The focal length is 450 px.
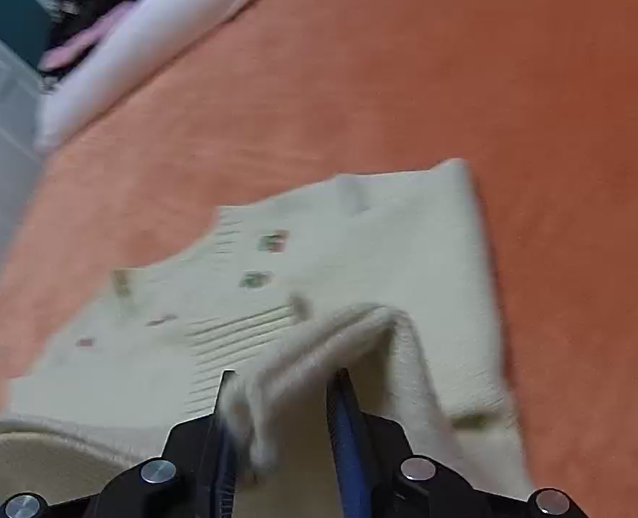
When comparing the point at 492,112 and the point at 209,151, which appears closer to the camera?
the point at 492,112

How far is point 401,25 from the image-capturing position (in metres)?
0.472

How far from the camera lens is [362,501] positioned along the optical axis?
7.3cm

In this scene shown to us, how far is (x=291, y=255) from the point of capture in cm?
34.1

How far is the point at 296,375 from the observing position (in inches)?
4.30

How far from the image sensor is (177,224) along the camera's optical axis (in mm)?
464

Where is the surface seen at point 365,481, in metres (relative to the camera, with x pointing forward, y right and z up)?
(0.076, 0.009, -0.041)

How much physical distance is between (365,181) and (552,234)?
0.496 ft

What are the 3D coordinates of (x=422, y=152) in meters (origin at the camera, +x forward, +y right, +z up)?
(0.338, 0.081, 0.083)

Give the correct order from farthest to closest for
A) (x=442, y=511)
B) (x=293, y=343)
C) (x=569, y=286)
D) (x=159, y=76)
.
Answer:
(x=159, y=76), (x=569, y=286), (x=293, y=343), (x=442, y=511)

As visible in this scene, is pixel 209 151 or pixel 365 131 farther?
pixel 209 151

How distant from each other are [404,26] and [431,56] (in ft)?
0.305

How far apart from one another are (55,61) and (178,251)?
3.166 ft

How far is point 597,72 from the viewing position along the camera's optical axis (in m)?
0.289

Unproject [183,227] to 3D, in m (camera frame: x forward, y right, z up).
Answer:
(0.454, -0.141, 0.034)

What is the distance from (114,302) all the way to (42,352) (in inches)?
5.85

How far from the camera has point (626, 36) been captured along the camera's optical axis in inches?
11.43

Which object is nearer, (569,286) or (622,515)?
(622,515)

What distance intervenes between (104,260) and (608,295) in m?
0.523

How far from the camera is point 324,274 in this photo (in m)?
0.312

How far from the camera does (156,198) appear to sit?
1.730ft

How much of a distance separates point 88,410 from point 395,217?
31.2 cm

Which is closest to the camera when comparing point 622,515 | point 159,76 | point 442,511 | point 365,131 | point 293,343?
point 442,511
